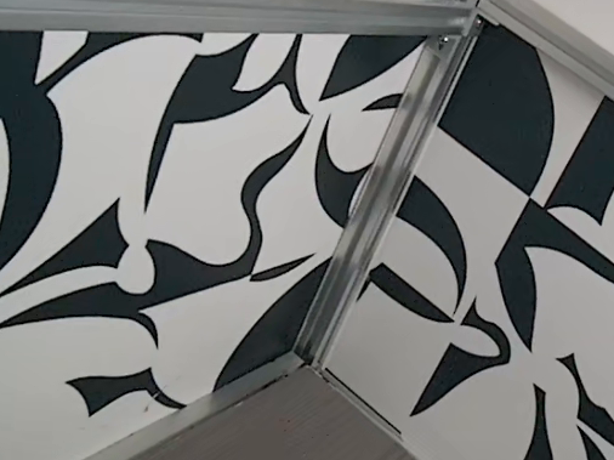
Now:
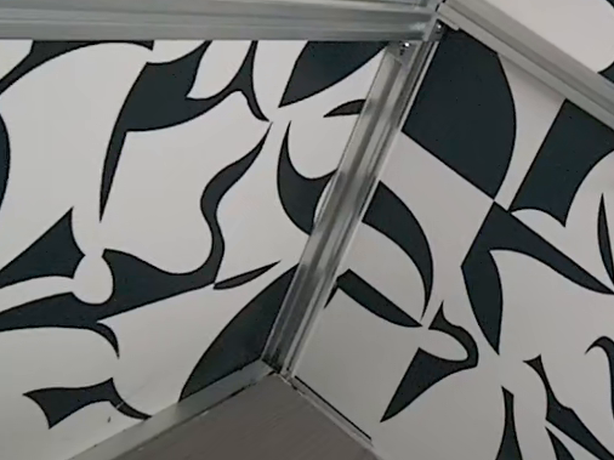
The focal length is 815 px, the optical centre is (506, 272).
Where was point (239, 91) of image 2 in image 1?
[282, 84]
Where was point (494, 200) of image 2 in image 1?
[530, 197]
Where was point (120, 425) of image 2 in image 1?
[157, 414]
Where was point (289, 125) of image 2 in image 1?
[329, 118]
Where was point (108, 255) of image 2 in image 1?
[151, 245]
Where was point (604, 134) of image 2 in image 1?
out of view
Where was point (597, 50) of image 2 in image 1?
out of view
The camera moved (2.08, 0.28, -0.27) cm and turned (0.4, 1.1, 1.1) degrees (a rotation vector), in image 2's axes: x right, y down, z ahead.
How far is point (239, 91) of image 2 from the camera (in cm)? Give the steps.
Same point in image 1: (282, 84)
Lens distortion: small, but non-square pixels can throw off triangulation
Depth by eye: about 67.3 cm
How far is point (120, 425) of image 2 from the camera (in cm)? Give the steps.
Same point in image 1: (157, 414)
Lens distortion: small, but non-square pixels can throw off triangulation
Depth by eye: about 77.9 cm
